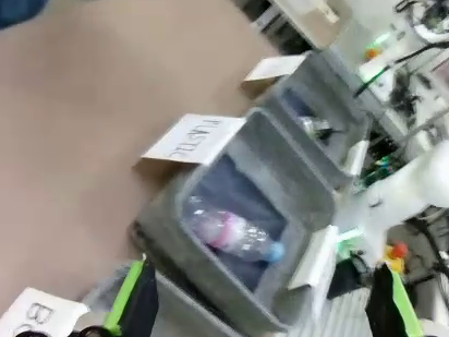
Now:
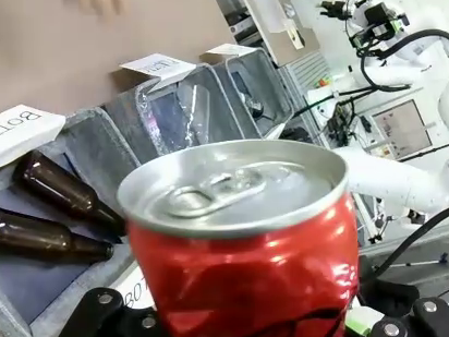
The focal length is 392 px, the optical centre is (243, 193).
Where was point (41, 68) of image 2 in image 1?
[34, 211]
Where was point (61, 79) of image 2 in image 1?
[68, 213]
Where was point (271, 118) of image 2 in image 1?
[344, 130]
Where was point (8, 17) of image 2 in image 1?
out of view
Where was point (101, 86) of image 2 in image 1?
[128, 193]
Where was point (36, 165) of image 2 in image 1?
out of view
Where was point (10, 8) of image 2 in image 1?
out of view
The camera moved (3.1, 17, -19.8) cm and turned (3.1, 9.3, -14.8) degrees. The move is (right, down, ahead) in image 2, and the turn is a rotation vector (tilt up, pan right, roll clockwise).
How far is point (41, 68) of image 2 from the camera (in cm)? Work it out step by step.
In image 1: (34, 211)
Lens distortion: too large to triangulate
Depth ~ 54.4 cm
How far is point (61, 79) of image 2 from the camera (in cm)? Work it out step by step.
In image 1: (68, 213)
Lens distortion: too large to triangulate
Depth ~ 57.8 cm
